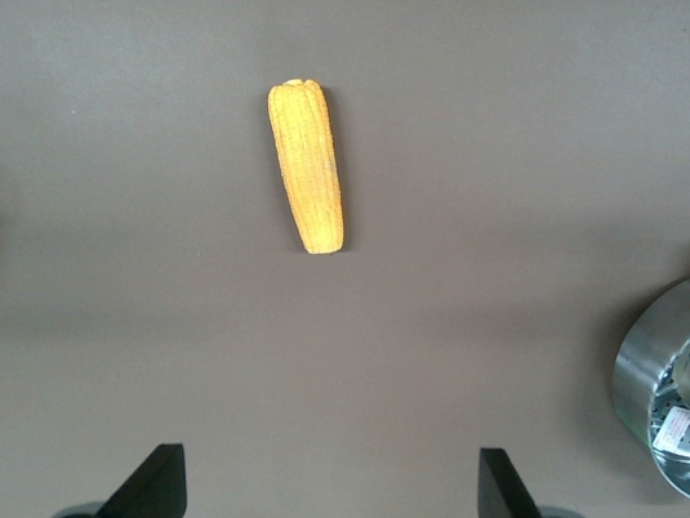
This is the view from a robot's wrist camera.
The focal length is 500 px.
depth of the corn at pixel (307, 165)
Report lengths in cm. 43.9 centimetres
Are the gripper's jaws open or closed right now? They're open
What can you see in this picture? An ear of corn, part of a round metal object with a white label, and two dark gripper fingers on a grey surface.
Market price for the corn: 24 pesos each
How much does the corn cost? 24 pesos each
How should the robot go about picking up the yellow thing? Grip it gently across its narrow middle, so it doesn't get crushed or roll away.
